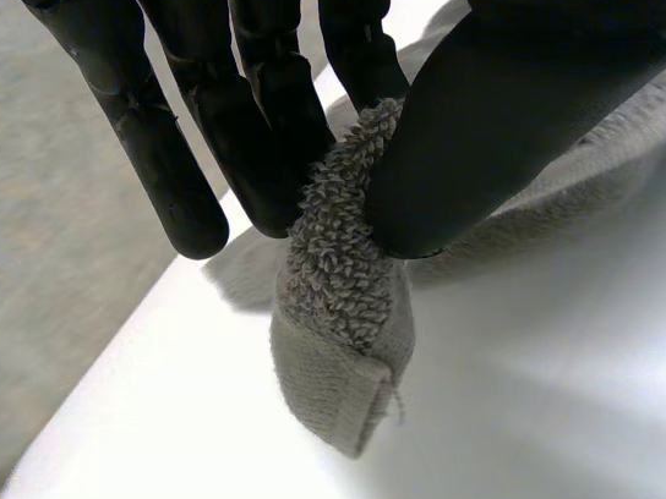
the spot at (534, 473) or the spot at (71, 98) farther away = spot at (71, 98)
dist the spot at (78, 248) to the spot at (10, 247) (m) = 0.069
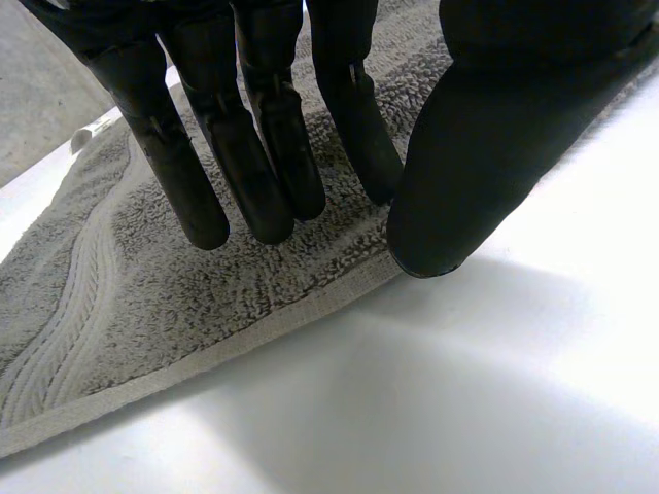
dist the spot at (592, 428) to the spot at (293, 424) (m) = 0.084
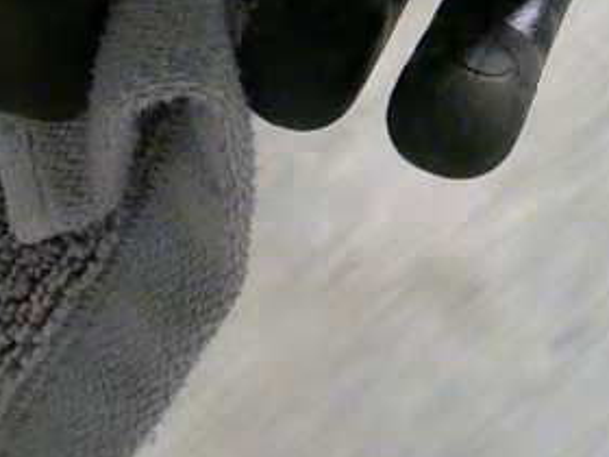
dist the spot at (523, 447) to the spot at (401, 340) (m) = 0.091
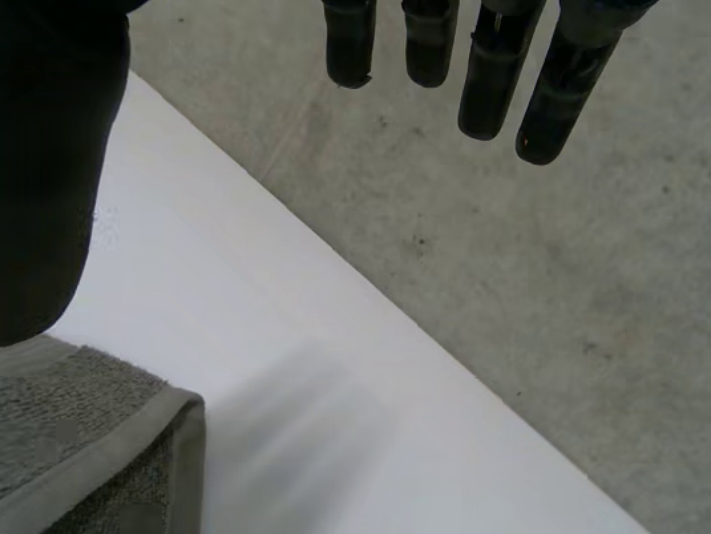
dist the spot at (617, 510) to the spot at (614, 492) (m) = 0.019
